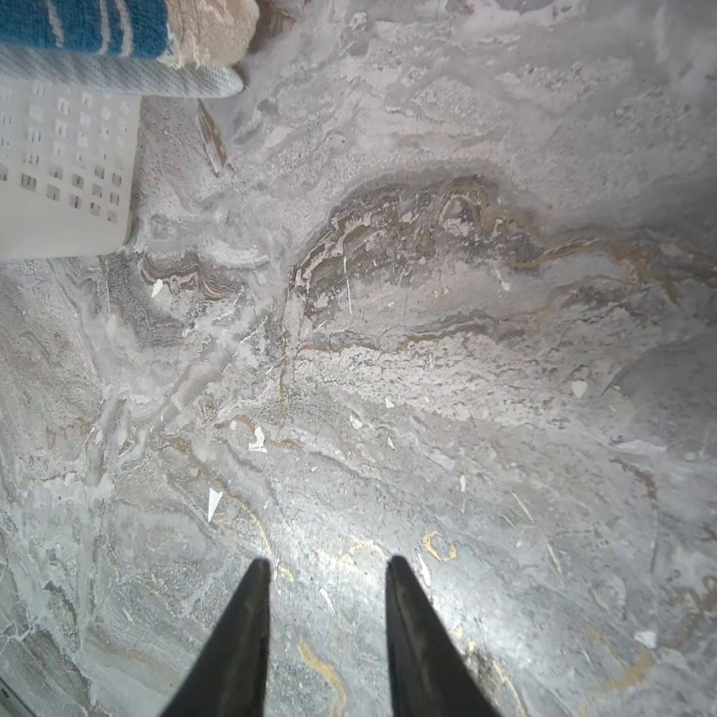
How do I reposition the tool tip sideways and up or down so it's aimed at the blue towel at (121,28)? (in m) Positive means left and up.
Answer:
(0.081, 0.124)
how far forward along the approach axis is the blue towel relative to the finger tips
(in m)
Answer:
0.138
